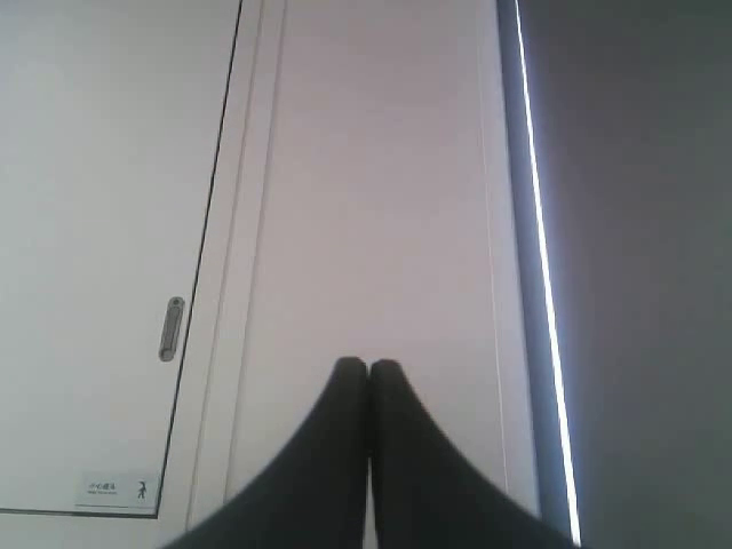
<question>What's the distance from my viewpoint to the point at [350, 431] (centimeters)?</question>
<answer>About 8.7 centimeters from the camera.</answer>
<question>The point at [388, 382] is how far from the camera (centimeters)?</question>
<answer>10.3 centimeters or so.</answer>
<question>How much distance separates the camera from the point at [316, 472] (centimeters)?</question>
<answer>That's 7.5 centimeters.</answer>
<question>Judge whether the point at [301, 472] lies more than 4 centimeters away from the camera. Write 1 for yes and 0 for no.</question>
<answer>1</answer>
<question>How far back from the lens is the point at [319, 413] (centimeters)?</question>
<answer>The point at [319, 413] sits about 9.1 centimeters away.</answer>
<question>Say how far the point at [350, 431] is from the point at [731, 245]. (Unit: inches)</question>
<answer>Around 6.9 inches, point to point.</answer>
